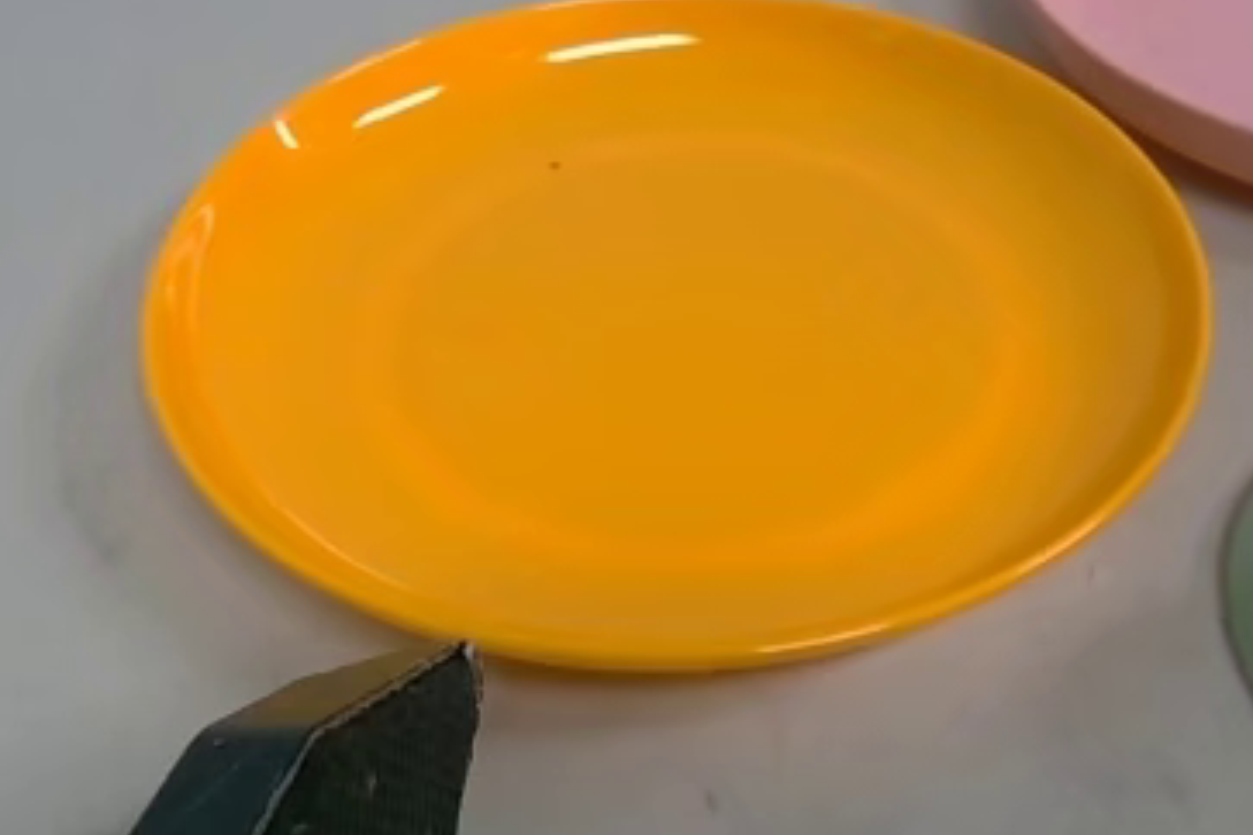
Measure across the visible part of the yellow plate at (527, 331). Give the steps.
Real size ≈ 19.1 cm
Edge pixels: (146, 331), (1209, 331)
Size in pixels = 1209 - 146 = 1063 px
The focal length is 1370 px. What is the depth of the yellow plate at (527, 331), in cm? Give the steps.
Depth = focal length · real size / size in pixels = 1370 · 19.1 / 1063 = 24.6 cm
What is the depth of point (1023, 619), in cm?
22.5
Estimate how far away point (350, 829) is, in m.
0.078
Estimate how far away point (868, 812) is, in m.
0.202
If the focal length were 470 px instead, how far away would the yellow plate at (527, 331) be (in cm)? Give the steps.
Depth = focal length · real size / size in pixels = 470 · 19.1 / 1063 = 8.4 cm
